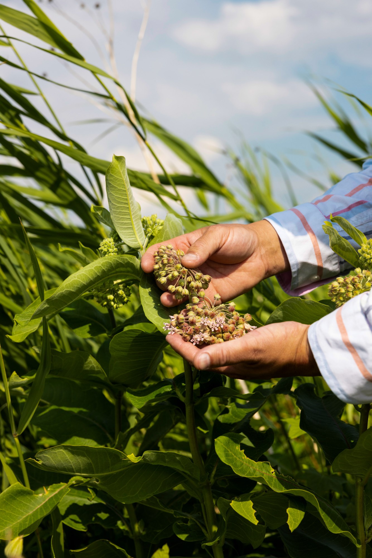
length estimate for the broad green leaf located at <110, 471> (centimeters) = 16.6
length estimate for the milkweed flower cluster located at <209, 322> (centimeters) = 10.8
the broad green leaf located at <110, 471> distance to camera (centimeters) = 74.0
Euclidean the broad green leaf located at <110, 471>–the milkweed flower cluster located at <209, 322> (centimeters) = 20.3
